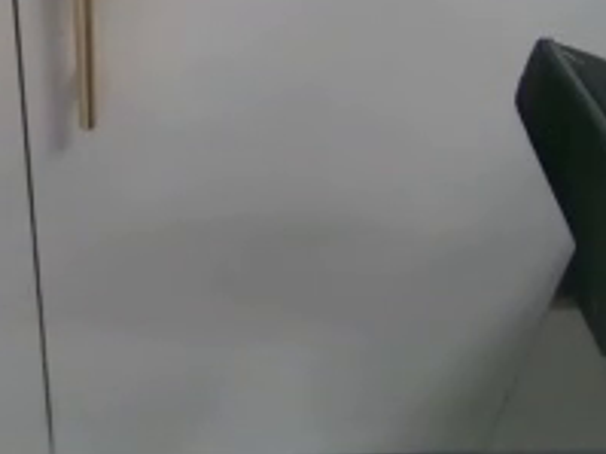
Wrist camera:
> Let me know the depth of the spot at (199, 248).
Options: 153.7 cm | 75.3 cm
75.3 cm
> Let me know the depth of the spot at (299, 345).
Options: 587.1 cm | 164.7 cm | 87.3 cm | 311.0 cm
87.3 cm
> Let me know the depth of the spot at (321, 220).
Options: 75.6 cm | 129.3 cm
75.6 cm
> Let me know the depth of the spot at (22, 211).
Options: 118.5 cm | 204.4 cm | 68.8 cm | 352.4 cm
68.8 cm
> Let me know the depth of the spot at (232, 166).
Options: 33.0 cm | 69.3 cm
69.3 cm
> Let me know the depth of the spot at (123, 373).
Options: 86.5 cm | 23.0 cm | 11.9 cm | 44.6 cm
86.5 cm
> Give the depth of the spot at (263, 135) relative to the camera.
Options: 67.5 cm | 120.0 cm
67.5 cm
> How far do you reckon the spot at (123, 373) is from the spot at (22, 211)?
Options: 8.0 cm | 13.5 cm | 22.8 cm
22.8 cm
